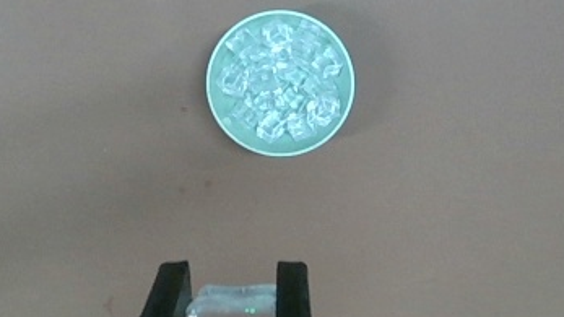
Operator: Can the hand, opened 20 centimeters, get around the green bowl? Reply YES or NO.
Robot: YES
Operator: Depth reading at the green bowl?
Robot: Approx. 58.9 centimeters
